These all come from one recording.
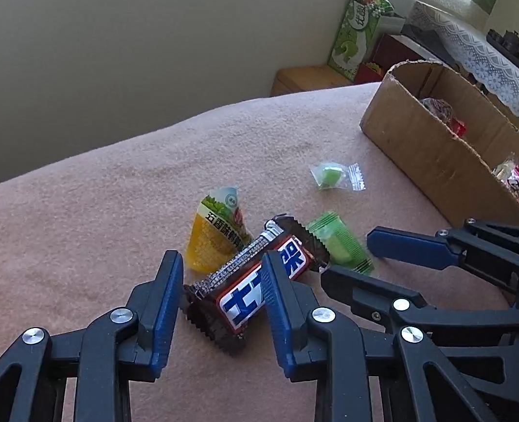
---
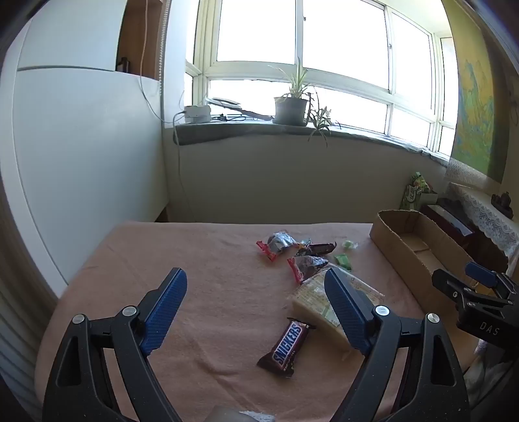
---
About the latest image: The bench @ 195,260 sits 0.335 metres from the camera.
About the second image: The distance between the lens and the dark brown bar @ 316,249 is 0.321 metres.
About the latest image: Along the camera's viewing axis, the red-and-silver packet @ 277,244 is 0.344 metres out.
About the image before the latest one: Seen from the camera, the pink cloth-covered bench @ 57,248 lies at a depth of 0.135 metres.
